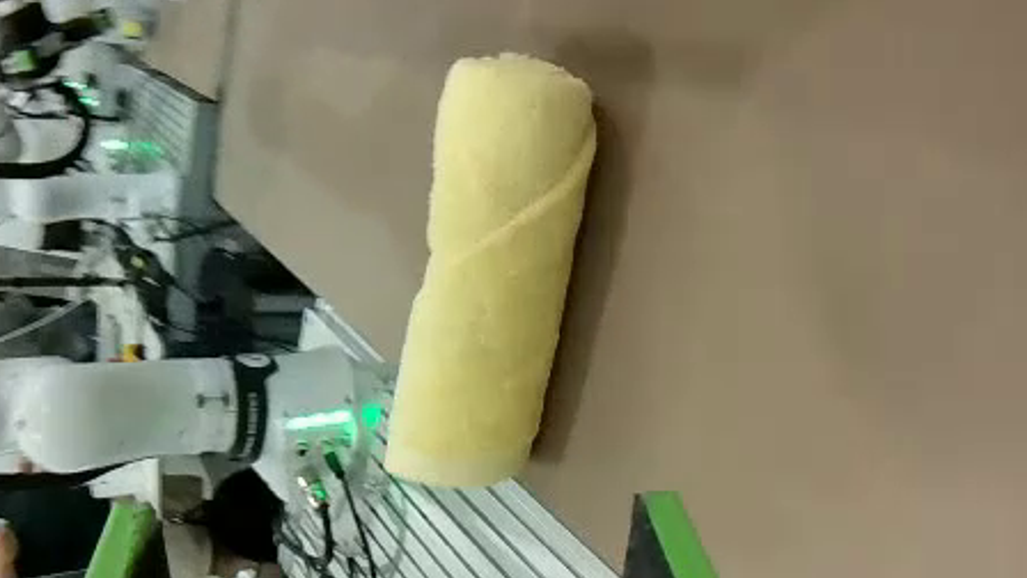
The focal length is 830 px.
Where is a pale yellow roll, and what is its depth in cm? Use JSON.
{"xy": [516, 129], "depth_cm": 37.4}
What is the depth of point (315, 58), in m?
0.752
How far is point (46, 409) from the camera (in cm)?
78.6
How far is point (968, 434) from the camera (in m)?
0.236
